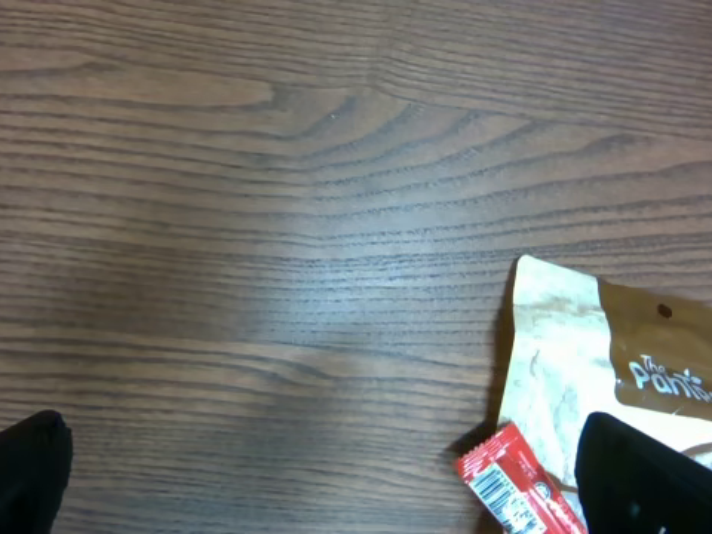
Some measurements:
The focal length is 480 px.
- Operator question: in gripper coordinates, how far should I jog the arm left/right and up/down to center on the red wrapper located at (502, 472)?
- right 8.2 cm / down 10.2 cm
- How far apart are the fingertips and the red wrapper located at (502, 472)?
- approximately 15.3 cm
